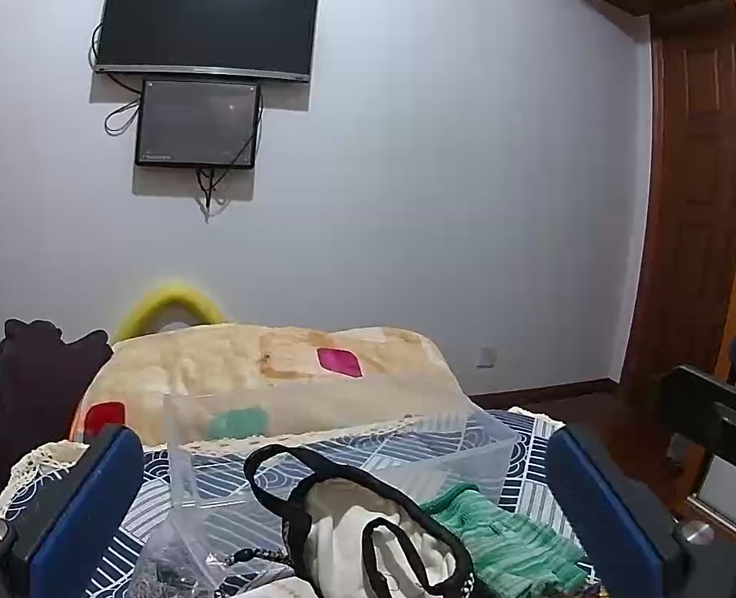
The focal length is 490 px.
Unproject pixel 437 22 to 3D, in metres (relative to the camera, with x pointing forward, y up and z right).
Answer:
(1.654, 1.072, 0.282)

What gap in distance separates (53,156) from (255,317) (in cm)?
91.7

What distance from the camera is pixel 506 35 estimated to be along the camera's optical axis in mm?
1758

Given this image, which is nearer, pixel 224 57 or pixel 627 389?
pixel 224 57

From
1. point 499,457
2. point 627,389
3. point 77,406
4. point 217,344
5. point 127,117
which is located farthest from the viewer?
point 627,389

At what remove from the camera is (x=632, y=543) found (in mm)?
71

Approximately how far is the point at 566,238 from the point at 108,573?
2171 millimetres

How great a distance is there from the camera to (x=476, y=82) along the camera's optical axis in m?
1.762

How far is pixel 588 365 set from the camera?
2324 millimetres

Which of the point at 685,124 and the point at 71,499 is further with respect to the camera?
the point at 685,124

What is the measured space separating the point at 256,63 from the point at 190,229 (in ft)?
1.967

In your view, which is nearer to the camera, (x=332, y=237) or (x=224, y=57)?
(x=224, y=57)

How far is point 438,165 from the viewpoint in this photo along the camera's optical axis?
70.33 inches

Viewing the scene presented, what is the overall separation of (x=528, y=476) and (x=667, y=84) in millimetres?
2359

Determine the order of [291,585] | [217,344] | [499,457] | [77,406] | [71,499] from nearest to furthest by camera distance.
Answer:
[71,499], [291,585], [499,457], [77,406], [217,344]

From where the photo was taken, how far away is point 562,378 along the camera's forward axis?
89.51 inches

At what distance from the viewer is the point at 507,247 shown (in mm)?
1974

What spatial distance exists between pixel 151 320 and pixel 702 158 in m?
2.384

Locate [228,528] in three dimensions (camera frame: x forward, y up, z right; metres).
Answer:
(0.262, -0.140, -0.083)

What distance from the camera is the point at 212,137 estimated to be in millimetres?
1426

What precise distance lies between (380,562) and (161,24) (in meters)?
1.617

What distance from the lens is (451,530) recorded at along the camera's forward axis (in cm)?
27.5

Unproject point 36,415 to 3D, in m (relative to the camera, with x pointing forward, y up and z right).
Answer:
(0.625, -0.189, -0.525)
